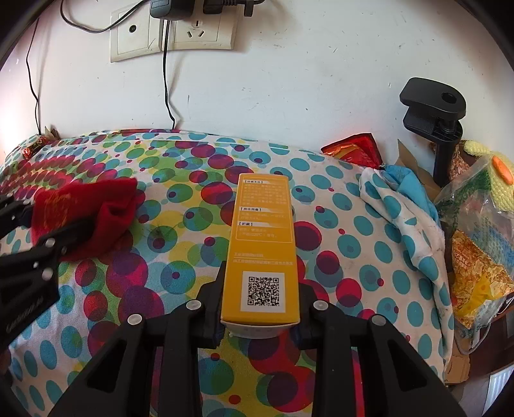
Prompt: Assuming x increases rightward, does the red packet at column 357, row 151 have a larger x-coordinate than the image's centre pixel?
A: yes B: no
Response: A

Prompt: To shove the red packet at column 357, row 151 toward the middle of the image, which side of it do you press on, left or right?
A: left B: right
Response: B

